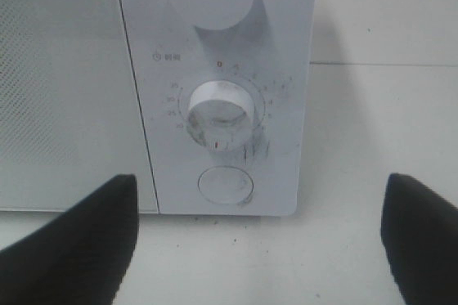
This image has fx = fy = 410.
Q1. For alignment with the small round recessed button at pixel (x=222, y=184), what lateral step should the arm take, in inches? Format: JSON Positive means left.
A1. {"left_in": 0.9}

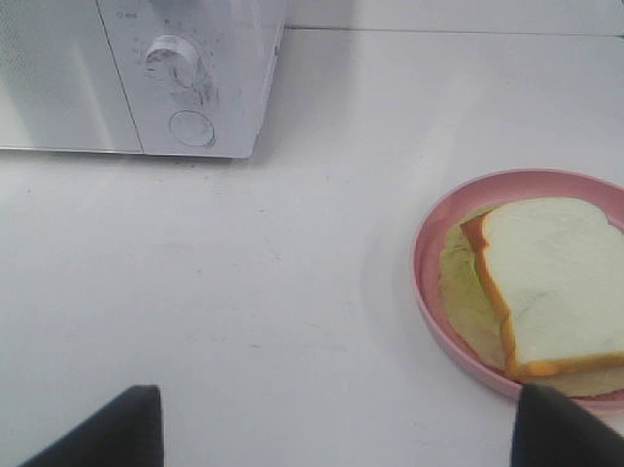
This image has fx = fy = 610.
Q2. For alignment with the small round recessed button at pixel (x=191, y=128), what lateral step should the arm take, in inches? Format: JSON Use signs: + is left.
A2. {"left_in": 4.4}

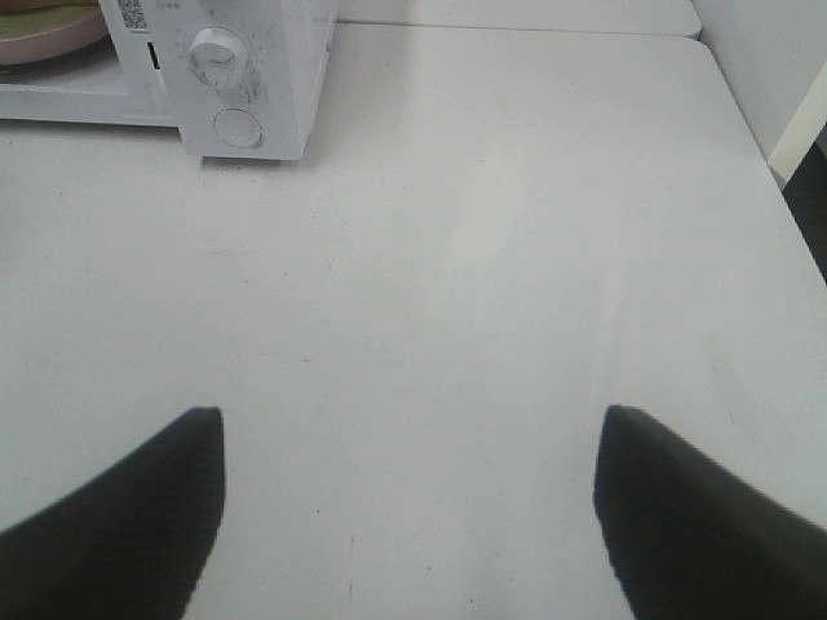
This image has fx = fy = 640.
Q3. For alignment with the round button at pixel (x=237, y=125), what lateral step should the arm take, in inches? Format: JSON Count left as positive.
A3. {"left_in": 4.9}

